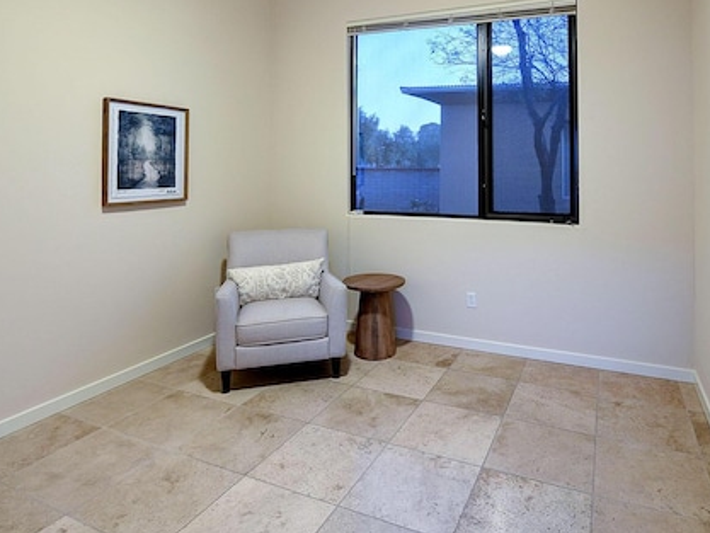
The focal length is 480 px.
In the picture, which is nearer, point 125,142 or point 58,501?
point 58,501

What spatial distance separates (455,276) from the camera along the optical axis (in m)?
3.72

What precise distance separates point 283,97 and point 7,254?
2426 mm

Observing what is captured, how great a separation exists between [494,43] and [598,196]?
1369mm

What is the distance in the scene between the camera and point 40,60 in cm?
272

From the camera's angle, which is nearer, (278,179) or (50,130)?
(50,130)

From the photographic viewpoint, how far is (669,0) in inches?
109

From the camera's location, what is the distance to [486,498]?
206 centimetres

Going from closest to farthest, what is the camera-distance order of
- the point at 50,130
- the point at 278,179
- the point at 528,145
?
the point at 50,130, the point at 528,145, the point at 278,179

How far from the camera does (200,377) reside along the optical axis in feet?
11.3

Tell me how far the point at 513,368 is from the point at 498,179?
138 cm

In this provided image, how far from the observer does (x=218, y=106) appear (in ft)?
12.5

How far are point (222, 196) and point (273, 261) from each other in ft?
2.34

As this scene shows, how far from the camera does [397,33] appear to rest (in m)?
3.79

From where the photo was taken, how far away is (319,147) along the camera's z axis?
415 cm

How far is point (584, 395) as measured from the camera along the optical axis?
2.92m

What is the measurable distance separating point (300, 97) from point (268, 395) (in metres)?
2.51

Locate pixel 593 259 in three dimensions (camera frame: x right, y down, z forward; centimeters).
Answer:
(164, -5, 319)

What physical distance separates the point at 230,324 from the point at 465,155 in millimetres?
2096

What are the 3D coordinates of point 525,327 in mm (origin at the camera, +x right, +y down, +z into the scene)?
(1269, 446, 3513)

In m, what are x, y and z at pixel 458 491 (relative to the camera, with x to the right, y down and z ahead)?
(0.46, 0.96, 2.12)

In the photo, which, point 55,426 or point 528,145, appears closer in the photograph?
point 55,426

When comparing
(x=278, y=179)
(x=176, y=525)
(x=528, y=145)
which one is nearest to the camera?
(x=176, y=525)
